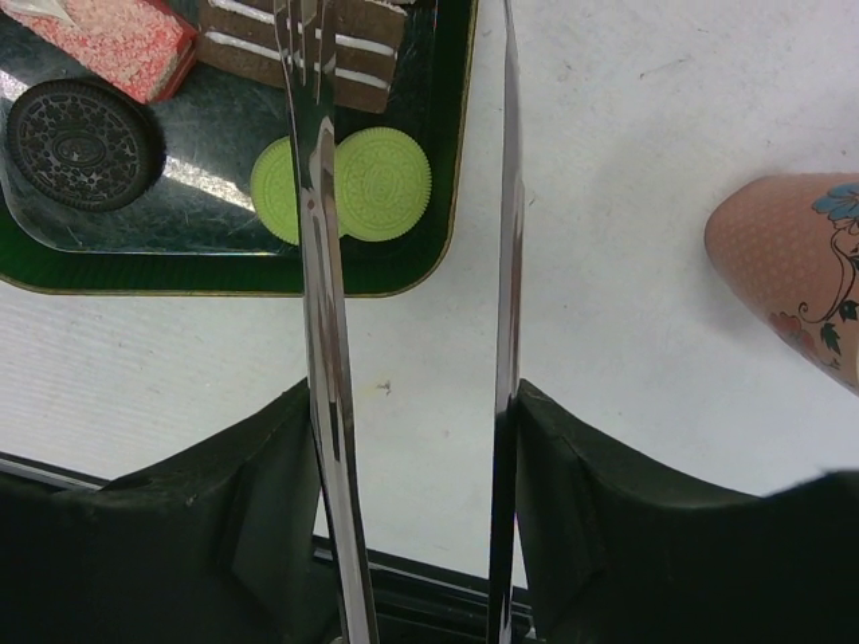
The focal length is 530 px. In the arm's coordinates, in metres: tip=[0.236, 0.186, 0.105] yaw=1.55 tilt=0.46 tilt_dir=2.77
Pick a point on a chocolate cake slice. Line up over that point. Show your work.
Chocolate cake slice: at (363, 61)
Where the gripper would land: (386, 284)
Offset right in the image ≈ -0.007 m
Offset up in the image ≈ 0.085 m
Image right, in the arm's axes = (cos(yaw), sin(yaw)) = (cos(1.55), sin(1.55)) = (0.021, 1.000)
Image up, in the arm's axes = (-sin(yaw), cos(yaw)) = (-1.000, 0.021)
Move = offset right × image right + offset up × image up = -0.007 × (0.021, 1.000) + 0.085 × (-1.000, 0.021) = (-0.085, -0.005) m
Target = tip + move = (0.236, 0.186) + (-0.085, -0.005) = (0.151, 0.181) m
Distance to move = √((-0.085)² + (-0.005)²) = 0.085 m
Lined up to begin with (within 0.02 m)? 0.085 ≥ 0.02, so no
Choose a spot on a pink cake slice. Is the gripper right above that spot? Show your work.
Pink cake slice: at (121, 34)
Where the gripper would land: (386, 284)
Offset right in the image ≈ -0.079 m
Offset up in the image ≈ 0.091 m
Image right, in the arm's axes = (cos(yaw), sin(yaw)) = (cos(1.55), sin(1.55)) = (0.021, 1.000)
Image up, in the arm's axes = (-sin(yaw), cos(yaw)) = (-1.000, 0.021)
Move = offset right × image right + offset up × image up = -0.079 × (0.021, 1.000) + 0.091 × (-1.000, 0.021) = (-0.093, -0.077) m
Target = tip + move = (0.236, 0.186) + (-0.093, -0.077) = (0.143, 0.109) m
Distance to move = √((-0.093)² + (-0.077)²) = 0.121 m
Lined up (within 0.02 m)? 0.121 ≥ 0.02, so no
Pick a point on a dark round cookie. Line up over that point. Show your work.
Dark round cookie: at (74, 128)
Where the gripper would land: (386, 284)
Offset right in the image ≈ -0.107 m
Offset up in the image ≈ 0.063 m
Image right, in the arm's axes = (cos(yaw), sin(yaw)) = (cos(1.55), sin(1.55)) = (0.021, 1.000)
Image up, in the arm's axes = (-sin(yaw), cos(yaw)) = (-1.000, 0.021)
Move = offset right × image right + offset up × image up = -0.107 × (0.021, 1.000) + 0.063 × (-1.000, 0.021) = (-0.065, -0.106) m
Target = tip + move = (0.236, 0.186) + (-0.065, -0.106) = (0.171, 0.080) m
Distance to move = √((-0.065)² + (-0.106)²) = 0.124 m
Lined up to begin with (within 0.02 m)? 0.124 ≥ 0.02, so no
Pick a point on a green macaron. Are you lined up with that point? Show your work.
Green macaron: at (383, 184)
Where the gripper would land: (386, 284)
Offset right in the image ≈ 0.000 m
Offset up in the image ≈ 0.041 m
Image right, in the arm's axes = (cos(yaw), sin(yaw)) = (cos(1.55), sin(1.55)) = (0.021, 1.000)
Image up, in the arm's axes = (-sin(yaw), cos(yaw)) = (-1.000, 0.021)
Move = offset right × image right + offset up × image up = 0.000 × (0.021, 1.000) + 0.041 × (-1.000, 0.021) = (-0.041, 0.001) m
Target = tip + move = (0.236, 0.186) + (-0.041, 0.001) = (0.195, 0.187) m
Distance to move = √((-0.041)² + 0.001²) = 0.041 m
Lined up (within 0.02 m)? 0.041 ≥ 0.02, so no
